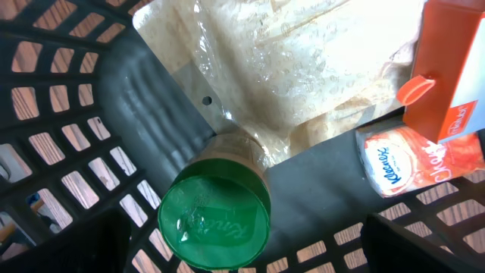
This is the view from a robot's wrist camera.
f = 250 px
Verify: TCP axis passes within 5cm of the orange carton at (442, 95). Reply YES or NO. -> NO
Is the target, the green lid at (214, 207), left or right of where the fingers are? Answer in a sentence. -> Relative to my fingers, the green lid at (214, 207) is on my left.
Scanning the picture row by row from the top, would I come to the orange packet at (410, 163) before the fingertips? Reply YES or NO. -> YES.
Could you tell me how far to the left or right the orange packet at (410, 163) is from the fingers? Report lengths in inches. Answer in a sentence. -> The lateral move that lines the hand up with the orange packet at (410, 163) is 4.7in right.
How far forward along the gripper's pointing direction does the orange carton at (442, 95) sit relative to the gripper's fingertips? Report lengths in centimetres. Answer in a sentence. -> The fingertips would draw even with the orange carton at (442, 95) after a forward move of 6.1cm.
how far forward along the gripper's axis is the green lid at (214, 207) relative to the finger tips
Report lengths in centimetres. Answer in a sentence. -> Looking down the gripper's axis, the fingertips are behind the green lid at (214, 207) by 3.7cm.
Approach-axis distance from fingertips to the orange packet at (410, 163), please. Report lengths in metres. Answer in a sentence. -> The fingertips would draw even with the orange packet at (410, 163) after a forward move of 0.078m.
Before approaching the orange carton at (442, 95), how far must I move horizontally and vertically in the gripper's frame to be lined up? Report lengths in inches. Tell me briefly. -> You'd move 4.4in right and 1.3in up.
